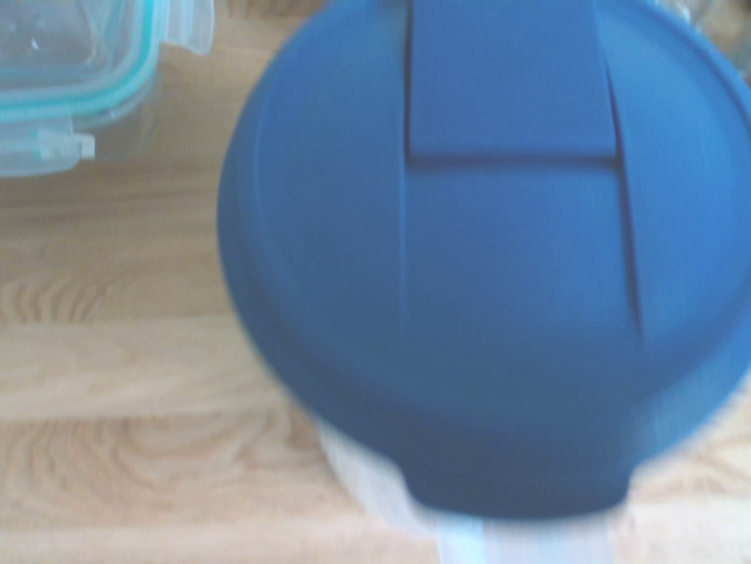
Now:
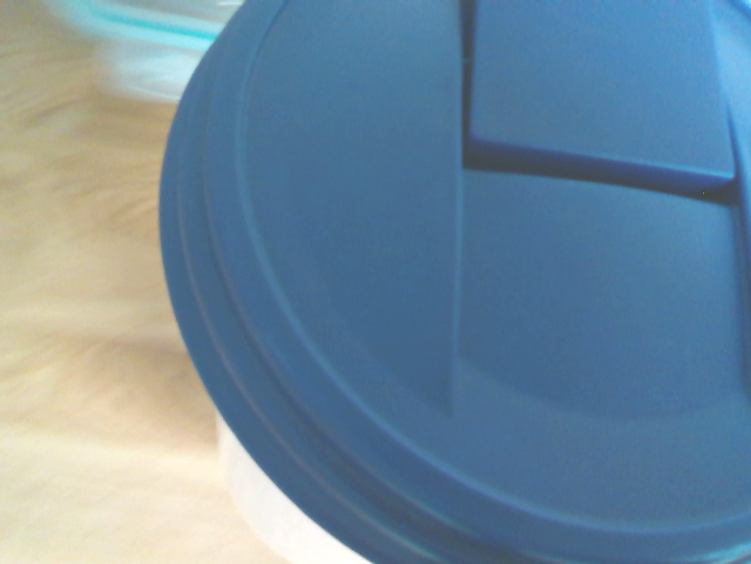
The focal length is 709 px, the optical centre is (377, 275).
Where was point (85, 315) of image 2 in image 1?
[18, 407]
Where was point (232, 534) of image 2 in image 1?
out of view
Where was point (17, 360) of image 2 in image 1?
out of view
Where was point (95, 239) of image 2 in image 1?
[21, 327]
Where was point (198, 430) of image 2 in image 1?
[150, 503]
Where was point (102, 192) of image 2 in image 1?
[23, 280]
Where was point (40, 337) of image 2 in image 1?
out of view
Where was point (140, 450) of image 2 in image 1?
[90, 537]
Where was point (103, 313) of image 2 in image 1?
[37, 400]
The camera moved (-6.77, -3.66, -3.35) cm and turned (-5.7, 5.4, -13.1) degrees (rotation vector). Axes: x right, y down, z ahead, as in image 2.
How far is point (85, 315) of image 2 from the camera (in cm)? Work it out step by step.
Match in image 1: (18, 407)
Lens distortion: small
Without the rotation = (18, 407) rotated by (5.7, -5.4, 13.1) degrees = (-81, 245)
Shift in x = -81 - 85 = -166 px
Pixels from centre = -81 - 377 = -458 px
Depth = (focal length · move right - pixels from centre · move ahead) / shift = (709 · (-6.77) - (-458) · (-3.35)) / (-166) = (-4799.93 - 1534.3) / (-166) = -6334.23 / (-166) = 38.2 cm
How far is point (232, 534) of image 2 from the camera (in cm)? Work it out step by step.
Match in image 1: out of view, so can't triangulate
Depth by eye ≈ 36.5 cm
